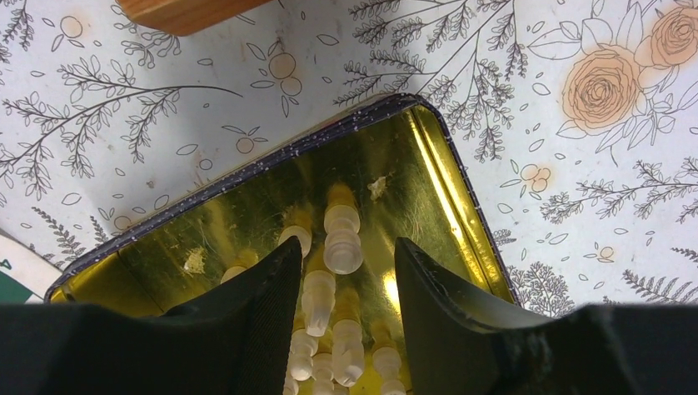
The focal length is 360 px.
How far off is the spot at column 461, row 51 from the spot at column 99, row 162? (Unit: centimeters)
About 18.4 cm.
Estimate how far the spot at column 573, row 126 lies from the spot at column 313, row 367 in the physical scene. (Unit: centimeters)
The distance is about 19.0 cm.
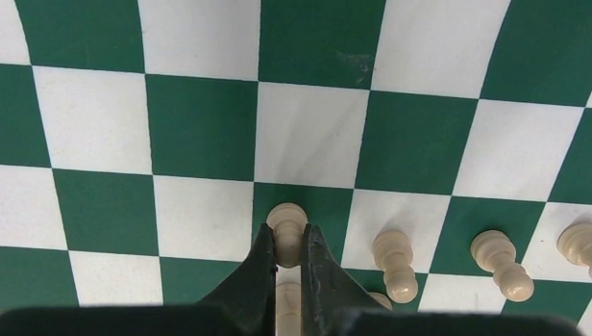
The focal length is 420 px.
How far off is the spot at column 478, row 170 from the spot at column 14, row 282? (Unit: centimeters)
About 19.4 cm.
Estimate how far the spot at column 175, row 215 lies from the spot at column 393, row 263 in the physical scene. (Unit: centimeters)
The distance is about 8.4 cm.
